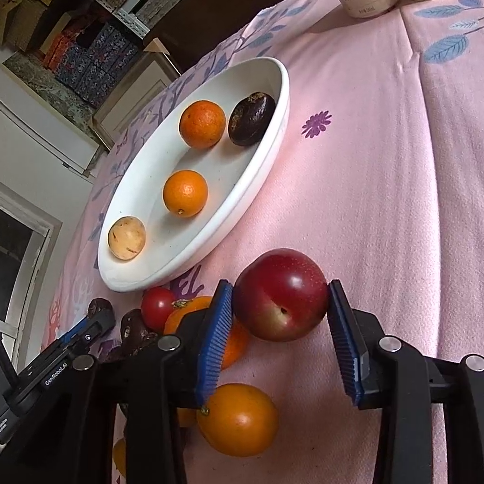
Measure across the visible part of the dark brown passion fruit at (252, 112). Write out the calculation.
Actual size: about 4.7 cm
Opposite edges: (237, 145), (263, 92)
Size in pixels = sqrt((263 - 237)^2 + (145 - 92)^2) = 59 px
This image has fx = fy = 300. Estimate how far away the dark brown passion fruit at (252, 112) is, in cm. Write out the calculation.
Depth = focal length * actual size / size in pixels = 300 * 4.7 / 59 = 23.9 cm
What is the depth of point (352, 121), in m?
0.185
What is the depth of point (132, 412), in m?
0.047
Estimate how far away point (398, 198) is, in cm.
13.7
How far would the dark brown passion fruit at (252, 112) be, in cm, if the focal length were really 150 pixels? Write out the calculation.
Depth = focal length * actual size / size in pixels = 150 * 4.7 / 59 = 11.9 cm
